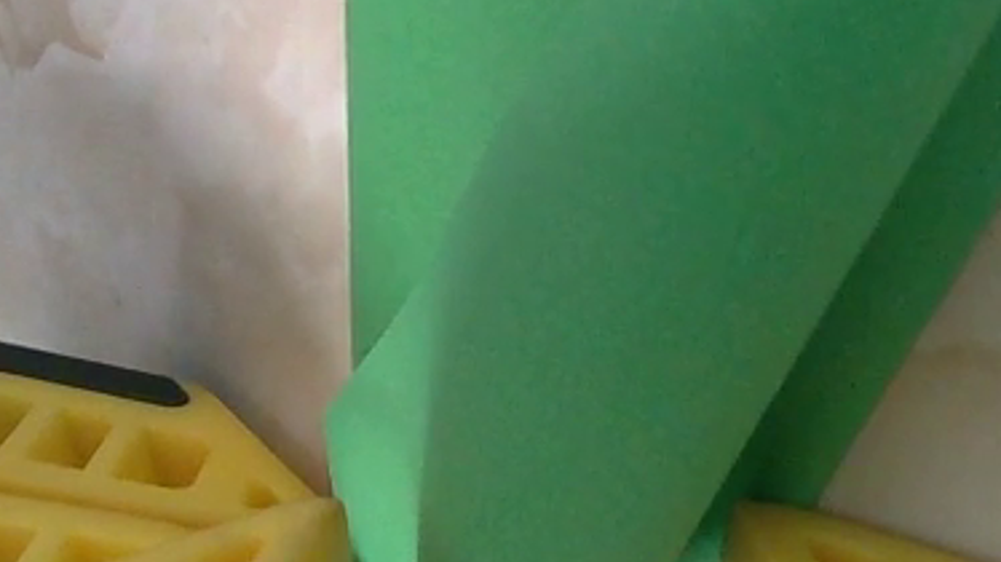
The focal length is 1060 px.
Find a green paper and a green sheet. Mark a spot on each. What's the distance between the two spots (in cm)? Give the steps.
Green paper: pixel (705, 145), depth ~ 6.8 cm
Green sheet: pixel (603, 252), depth ~ 7.3 cm
Difference in the image plane ~ 1.0 cm
Depth difference = 7.3 - 6.8 = 0.5 cm
Distance = sqrt(difference in the image plane**2 + depth difference**2) = sqrt(1.0**2 + 0.5**2) = 1.1 cm
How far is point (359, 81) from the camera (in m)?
0.116
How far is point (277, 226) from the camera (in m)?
0.134
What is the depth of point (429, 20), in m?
0.106
